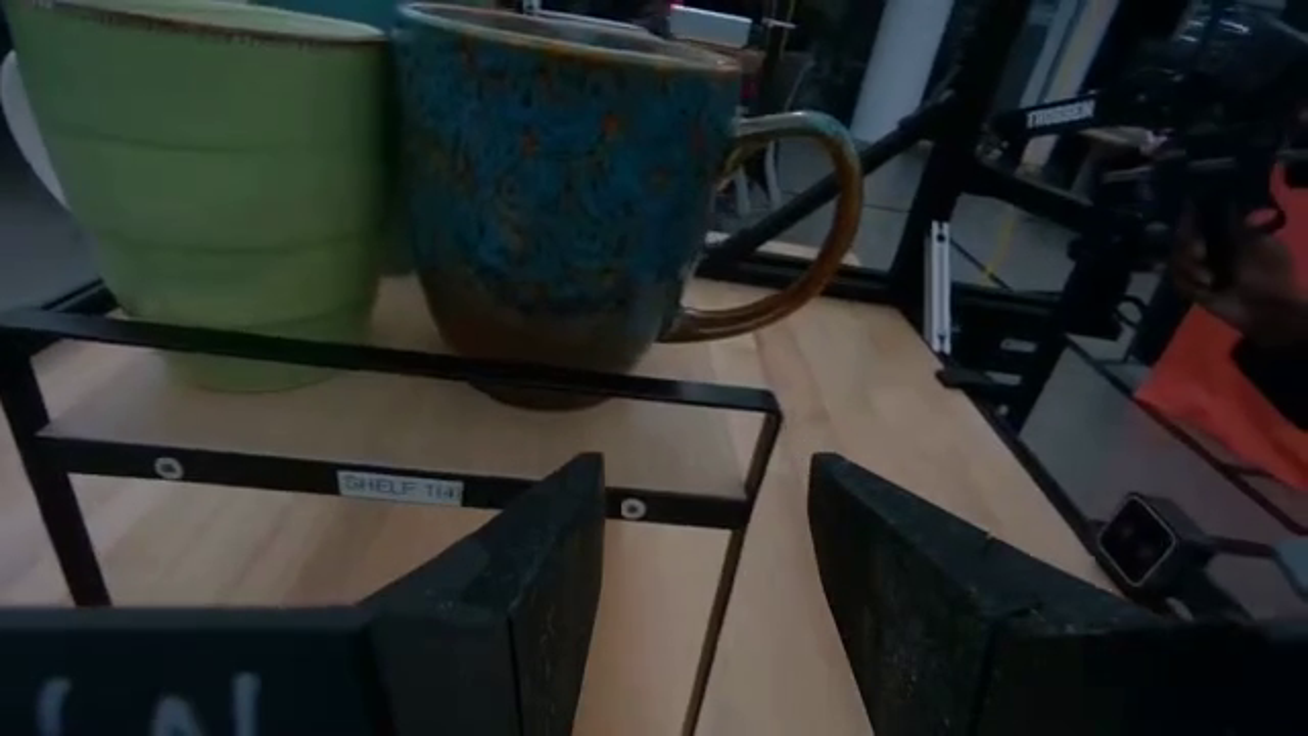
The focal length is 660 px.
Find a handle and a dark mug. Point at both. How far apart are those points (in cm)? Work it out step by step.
Handle: pixel (702, 326), depth ≈ 22.3 cm
Dark mug: pixel (579, 135), depth ≈ 15.9 cm
Difference across the image ≈ 5.3 cm
Depth difference = 22.3 - 15.9 = 6.4 cm
Distance = √(difference across the image² + depth difference²) = √(5.3² + 6.4²) = 8.3 cm
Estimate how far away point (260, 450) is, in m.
0.181
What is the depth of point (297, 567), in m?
0.326
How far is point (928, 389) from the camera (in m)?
0.613
